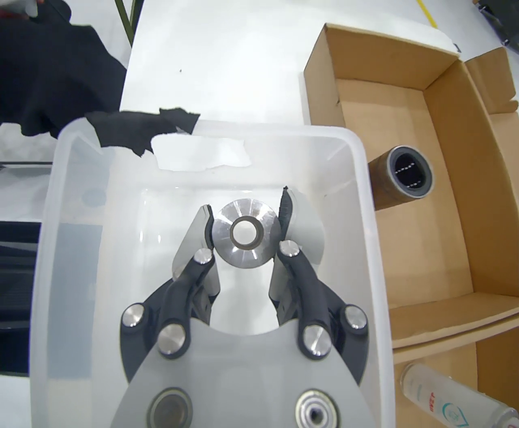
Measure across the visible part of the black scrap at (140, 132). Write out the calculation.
True span: about 6.4 cm
Endpoints: (97, 135), (193, 130)
Span in the image = sqrt((193 - 97)^2 + (135 - 130)^2) = 96 px
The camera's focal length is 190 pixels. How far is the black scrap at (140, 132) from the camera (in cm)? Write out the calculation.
Distance from the camera = focal length * true span / span in the image = 190 * 6.4 / 96 = 12.7 cm
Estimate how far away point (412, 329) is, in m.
0.148
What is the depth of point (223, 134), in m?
0.129
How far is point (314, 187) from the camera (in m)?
0.199
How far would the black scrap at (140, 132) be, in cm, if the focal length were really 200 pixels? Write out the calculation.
Distance from the camera = focal length * true span / span in the image = 200 * 6.4 / 96 = 13.3 cm
